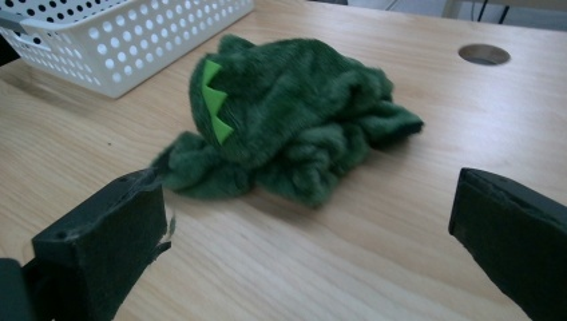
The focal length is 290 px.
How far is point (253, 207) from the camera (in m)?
0.204
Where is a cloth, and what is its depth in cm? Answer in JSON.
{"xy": [294, 109], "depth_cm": 17.9}
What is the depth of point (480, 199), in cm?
7.6
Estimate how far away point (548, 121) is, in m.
0.237
